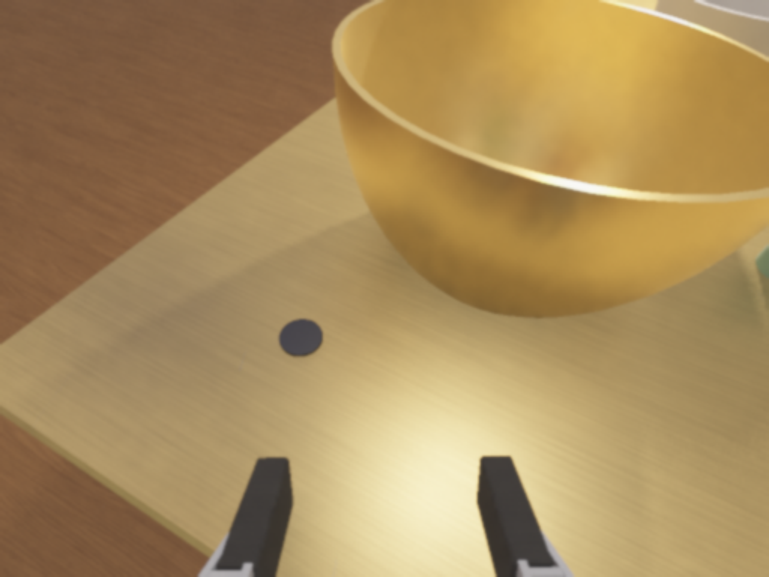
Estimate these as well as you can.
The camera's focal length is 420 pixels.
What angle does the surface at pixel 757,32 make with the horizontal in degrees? approximately 82°
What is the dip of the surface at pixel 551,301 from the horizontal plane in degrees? approximately 69°
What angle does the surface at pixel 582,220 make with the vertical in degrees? approximately 2°
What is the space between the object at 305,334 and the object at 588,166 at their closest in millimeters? approximately 46 millimetres
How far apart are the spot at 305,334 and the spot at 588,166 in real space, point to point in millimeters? approximately 181 millimetres
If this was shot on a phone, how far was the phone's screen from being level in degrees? approximately 41°
